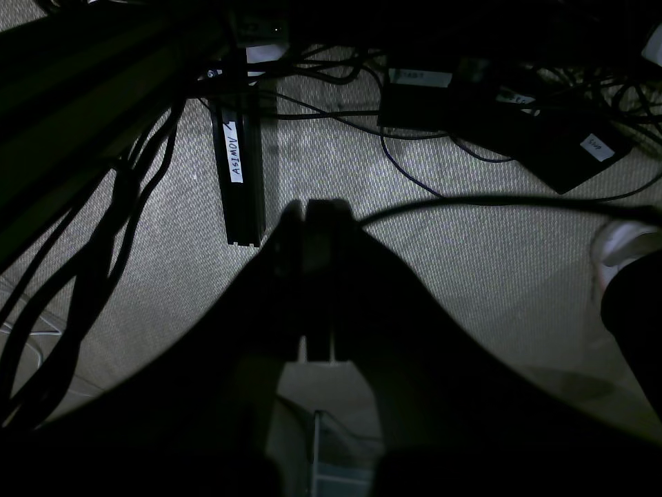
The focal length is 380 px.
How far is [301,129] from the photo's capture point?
662 millimetres

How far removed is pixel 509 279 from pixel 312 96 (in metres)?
0.56

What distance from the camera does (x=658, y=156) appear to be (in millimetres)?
616

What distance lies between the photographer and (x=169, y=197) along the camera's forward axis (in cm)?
76.0

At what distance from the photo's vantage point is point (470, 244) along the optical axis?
2.521ft

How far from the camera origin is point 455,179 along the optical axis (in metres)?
0.69

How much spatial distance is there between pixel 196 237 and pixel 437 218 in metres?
0.51

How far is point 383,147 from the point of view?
668 millimetres

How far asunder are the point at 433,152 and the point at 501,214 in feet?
0.63

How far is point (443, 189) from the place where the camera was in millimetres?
705

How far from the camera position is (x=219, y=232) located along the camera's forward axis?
0.80m

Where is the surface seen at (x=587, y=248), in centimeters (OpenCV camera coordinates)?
(52.4, -0.1, 74.6)

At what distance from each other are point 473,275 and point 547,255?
0.15 metres

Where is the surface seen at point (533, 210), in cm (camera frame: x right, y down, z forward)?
(39.0, -7.2, 70.9)

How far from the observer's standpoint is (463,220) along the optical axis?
737 mm

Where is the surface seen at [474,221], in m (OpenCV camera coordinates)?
(0.284, -0.054, 0.735)

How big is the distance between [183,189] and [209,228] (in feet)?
0.32

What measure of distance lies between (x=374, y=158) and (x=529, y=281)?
45.0 centimetres
